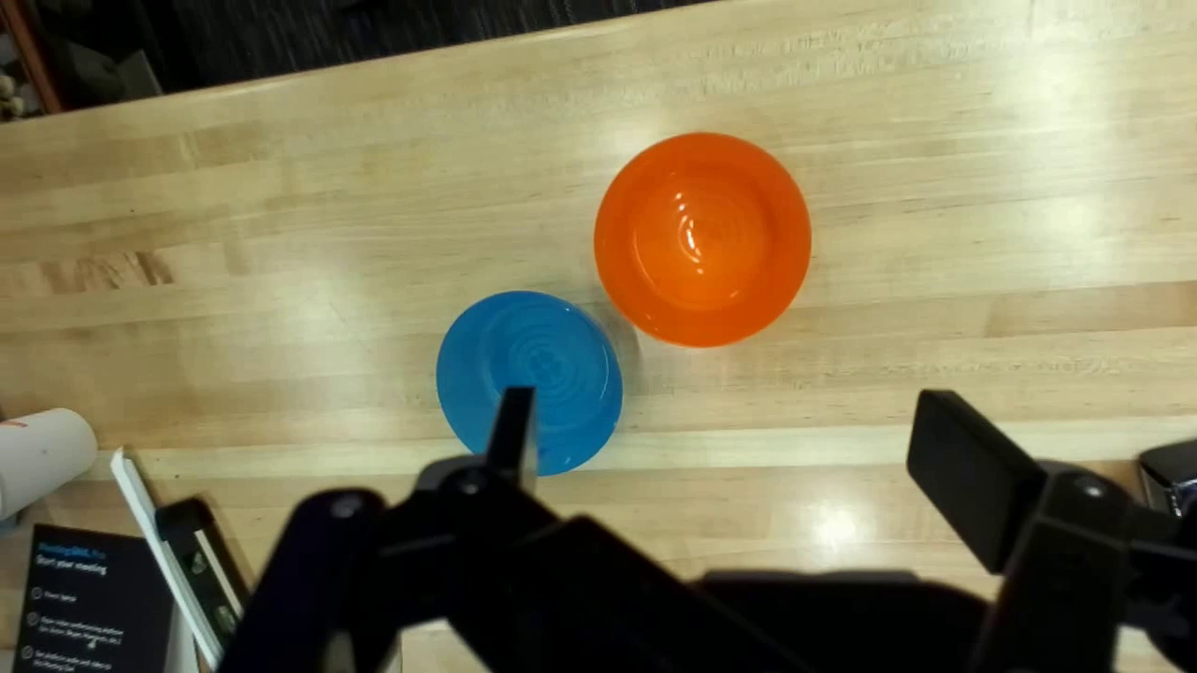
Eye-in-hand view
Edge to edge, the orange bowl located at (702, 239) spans 5 inches.
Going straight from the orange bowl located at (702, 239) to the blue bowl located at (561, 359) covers 5 inches.
